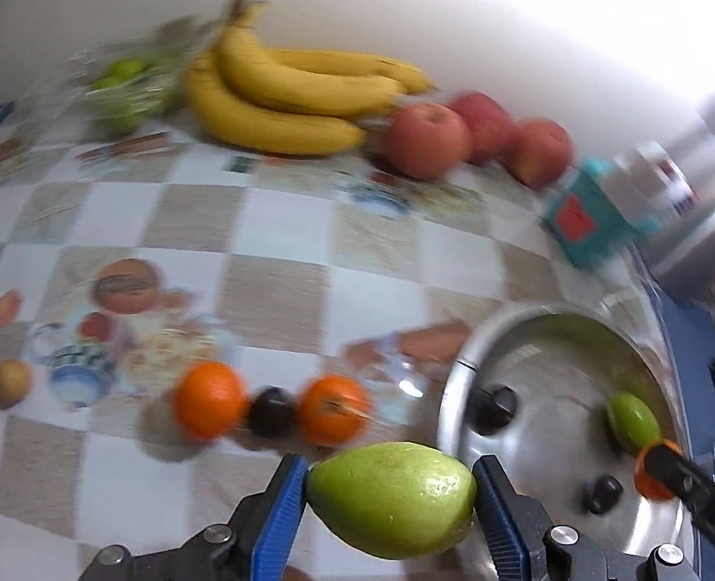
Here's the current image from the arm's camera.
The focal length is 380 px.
1. depth of the dark fruit @ (270,413)
In cm, please.
17.6 cm.
2. From where this photo was taken, how far away is the checkered cloth @ (281,292), in cm?
23.5 cm.
3. What's the range from the camera to the green mango @ (392,499), in cm?
9.1 cm.
4. Is it the case that pixel (351,144) is closer to the camera than pixel (94,365)? (yes/no)
No.
5. I'm wondering how far the green mango @ (392,499) is from the dark fruit @ (270,413). In cm, please.
10.0 cm.
